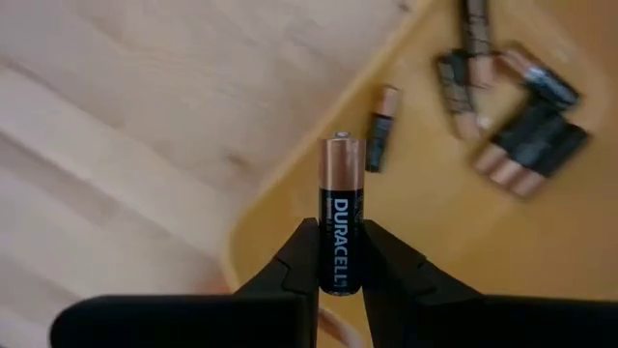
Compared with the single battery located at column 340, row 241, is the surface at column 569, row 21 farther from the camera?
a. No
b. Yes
b. Yes
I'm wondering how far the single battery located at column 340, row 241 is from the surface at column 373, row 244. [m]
0.011 metres
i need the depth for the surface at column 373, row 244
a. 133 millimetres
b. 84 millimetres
b. 84 millimetres
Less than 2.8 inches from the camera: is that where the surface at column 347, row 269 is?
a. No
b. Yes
a. No
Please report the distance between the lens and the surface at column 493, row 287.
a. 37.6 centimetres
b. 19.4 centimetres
b. 19.4 centimetres
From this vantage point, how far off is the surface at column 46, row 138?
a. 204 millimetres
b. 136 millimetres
a. 204 millimetres
